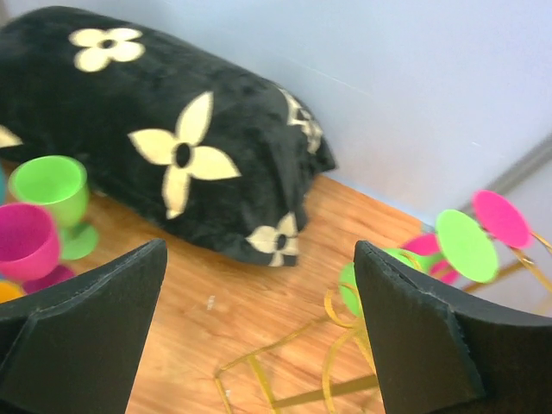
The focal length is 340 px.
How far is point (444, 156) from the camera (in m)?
0.703
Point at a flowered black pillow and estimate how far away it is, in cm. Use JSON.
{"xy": [181, 134], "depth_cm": 48.1}
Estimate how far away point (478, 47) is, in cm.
54.7
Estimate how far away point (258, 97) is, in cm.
53.0
